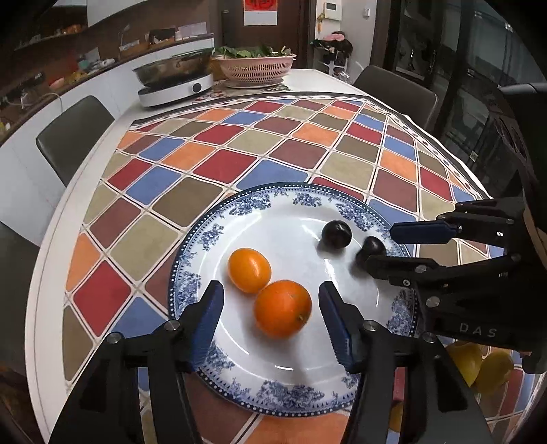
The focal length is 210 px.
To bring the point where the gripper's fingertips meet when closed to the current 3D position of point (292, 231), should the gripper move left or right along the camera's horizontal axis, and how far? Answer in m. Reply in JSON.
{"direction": "right", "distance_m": 0.020}

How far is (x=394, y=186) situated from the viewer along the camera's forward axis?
0.833 feet

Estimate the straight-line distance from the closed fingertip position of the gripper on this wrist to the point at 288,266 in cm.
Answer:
5.2

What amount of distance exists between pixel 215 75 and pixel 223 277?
69.7cm

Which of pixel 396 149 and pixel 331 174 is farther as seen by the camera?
pixel 396 149

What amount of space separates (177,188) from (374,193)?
0.25 meters

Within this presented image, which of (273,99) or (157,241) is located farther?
(273,99)

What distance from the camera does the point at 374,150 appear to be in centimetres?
31.1

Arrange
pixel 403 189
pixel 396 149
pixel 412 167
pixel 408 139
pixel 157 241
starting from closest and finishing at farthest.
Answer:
pixel 157 241
pixel 403 189
pixel 412 167
pixel 396 149
pixel 408 139

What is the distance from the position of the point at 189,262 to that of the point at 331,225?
0.422 feet

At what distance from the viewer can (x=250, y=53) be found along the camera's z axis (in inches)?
20.89

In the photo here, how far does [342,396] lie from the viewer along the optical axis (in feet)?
0.35

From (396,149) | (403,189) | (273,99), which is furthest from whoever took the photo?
(273,99)

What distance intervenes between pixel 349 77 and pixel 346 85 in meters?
1.30

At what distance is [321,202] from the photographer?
217 millimetres

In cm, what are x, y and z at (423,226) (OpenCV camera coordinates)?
(11.5, -0.4, 12.9)

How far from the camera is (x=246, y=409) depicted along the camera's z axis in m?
0.10

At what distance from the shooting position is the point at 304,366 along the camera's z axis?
12.8 centimetres

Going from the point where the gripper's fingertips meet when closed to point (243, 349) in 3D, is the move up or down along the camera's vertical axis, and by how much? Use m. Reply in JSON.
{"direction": "down", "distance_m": 0.052}

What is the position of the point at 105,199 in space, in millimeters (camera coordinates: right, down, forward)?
(-249, -49, 242)

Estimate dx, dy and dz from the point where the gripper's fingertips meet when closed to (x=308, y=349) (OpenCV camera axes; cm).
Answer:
(2.8, 5.2, 0.7)

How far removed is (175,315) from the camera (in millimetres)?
142

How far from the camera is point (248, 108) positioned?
41.3 centimetres

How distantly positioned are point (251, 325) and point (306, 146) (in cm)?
26.7

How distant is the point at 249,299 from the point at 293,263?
50 millimetres

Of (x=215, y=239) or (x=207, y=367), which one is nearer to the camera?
(x=207, y=367)

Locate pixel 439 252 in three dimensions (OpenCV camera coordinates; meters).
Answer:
(0.199, 0.023, 0.189)
